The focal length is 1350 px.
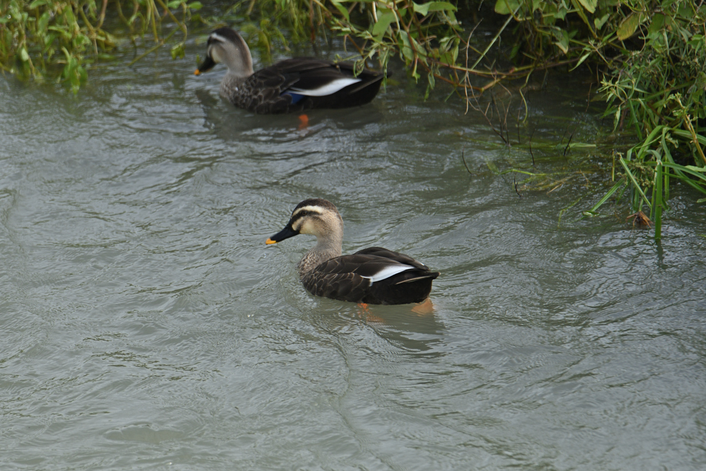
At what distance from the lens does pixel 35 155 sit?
14.5 meters

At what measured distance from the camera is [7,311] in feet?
31.8

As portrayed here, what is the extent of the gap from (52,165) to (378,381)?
7.10 metres

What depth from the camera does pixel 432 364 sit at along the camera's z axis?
8.20 metres

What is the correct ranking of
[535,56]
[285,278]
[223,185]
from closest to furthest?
[285,278], [223,185], [535,56]

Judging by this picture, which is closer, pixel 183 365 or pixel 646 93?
pixel 183 365

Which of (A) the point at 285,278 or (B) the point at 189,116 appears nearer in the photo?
(A) the point at 285,278

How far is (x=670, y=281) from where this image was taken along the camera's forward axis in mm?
9281

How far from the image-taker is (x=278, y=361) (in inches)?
333

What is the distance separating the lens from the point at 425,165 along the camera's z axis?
13.4 m

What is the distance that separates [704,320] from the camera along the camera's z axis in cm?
845

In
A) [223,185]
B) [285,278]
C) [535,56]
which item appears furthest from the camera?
[535,56]

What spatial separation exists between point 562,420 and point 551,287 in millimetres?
2452

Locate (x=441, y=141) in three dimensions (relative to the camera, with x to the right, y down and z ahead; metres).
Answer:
(0.94, -1.00, 14.31)

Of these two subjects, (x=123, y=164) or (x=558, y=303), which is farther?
(x=123, y=164)

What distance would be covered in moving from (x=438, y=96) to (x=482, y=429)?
975cm

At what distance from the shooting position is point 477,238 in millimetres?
10875

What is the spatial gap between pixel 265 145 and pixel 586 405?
826cm

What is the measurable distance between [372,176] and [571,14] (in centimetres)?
481

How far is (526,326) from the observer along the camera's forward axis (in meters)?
8.69

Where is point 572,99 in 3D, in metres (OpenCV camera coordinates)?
(2.50, -1.55, 15.42)

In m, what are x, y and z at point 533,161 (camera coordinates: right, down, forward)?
(1.68, -0.69, 12.62)

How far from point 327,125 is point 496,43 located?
12.8 ft
